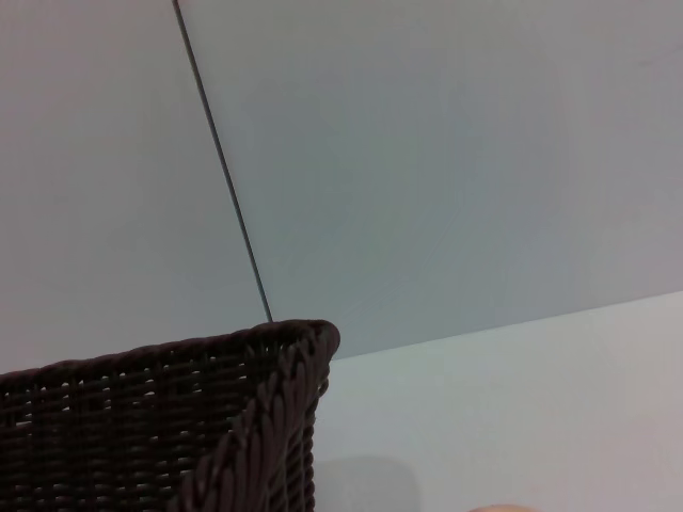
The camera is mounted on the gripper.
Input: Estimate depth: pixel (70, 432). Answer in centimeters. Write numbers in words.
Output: Thirty-five centimetres
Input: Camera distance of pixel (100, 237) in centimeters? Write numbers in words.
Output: Fifty-two centimetres
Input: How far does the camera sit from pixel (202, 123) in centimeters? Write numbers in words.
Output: Forty-eight centimetres
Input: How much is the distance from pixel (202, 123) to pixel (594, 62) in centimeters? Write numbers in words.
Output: Twenty-eight centimetres
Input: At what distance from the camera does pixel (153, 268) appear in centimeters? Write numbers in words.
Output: Fifty-two centimetres
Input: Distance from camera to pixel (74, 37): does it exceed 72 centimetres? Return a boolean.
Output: False
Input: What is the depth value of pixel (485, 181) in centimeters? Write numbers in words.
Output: Forty-seven centimetres
